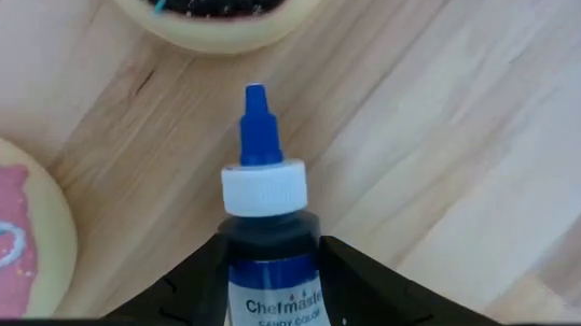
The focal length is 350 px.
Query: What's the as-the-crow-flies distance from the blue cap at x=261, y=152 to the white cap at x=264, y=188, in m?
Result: Close to 0.012 m.
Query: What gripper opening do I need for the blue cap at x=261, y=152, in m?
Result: Something like 0.011 m.
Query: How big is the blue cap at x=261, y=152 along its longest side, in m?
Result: Maybe 0.025 m.
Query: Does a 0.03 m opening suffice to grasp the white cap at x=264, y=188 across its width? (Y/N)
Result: Y
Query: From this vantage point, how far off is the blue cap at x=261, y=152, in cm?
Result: The camera is 10.5 cm from the blue cap at x=261, y=152.
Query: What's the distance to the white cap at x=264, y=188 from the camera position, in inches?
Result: The white cap at x=264, y=188 sits about 4.0 in away.
